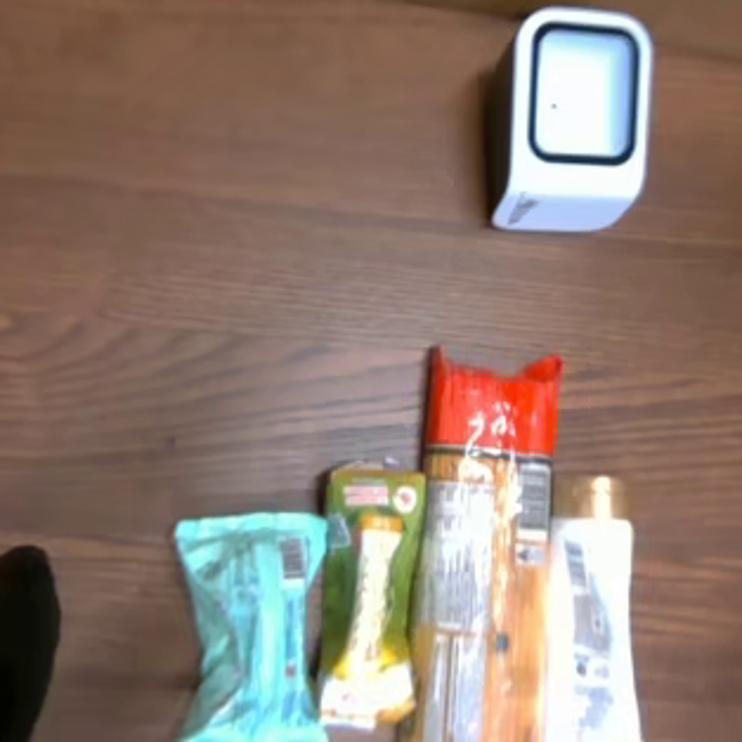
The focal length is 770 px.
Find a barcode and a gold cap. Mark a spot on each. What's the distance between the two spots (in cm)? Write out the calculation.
Barcode: at (535, 485), depth ≈ 45.5 cm
Gold cap: at (587, 495), depth ≈ 44.9 cm
Offset in the image plane ≈ 3.0 cm
Depth offset = 45.5 - 44.9 = 0.6 cm
Straight-line distance = √(offset in the image plane² + depth offset²) = √(3.0² + 0.6²) = 3.1 cm
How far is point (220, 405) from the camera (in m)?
0.46
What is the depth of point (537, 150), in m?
0.47
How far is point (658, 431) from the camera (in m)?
0.52
